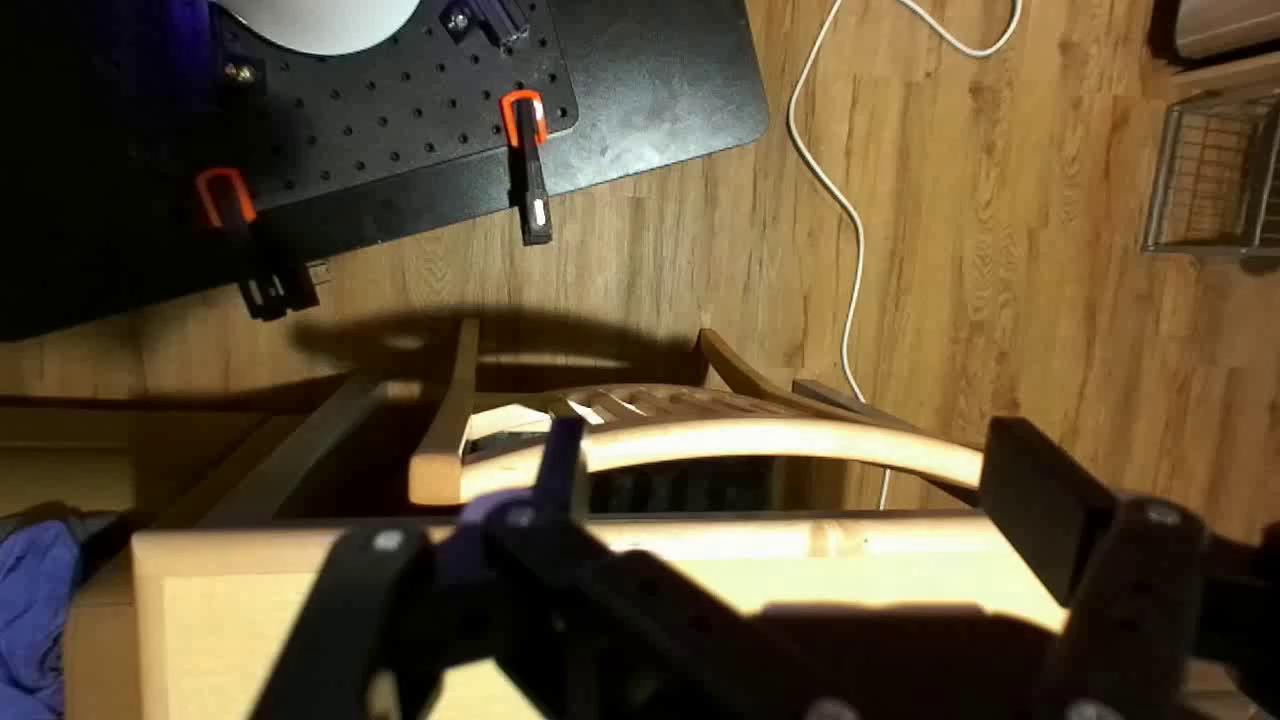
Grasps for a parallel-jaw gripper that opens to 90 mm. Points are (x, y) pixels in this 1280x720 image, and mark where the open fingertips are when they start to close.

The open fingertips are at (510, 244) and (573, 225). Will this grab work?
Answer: No

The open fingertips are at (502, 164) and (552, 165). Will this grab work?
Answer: Yes

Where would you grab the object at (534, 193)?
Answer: [[500, 169], [554, 166]]

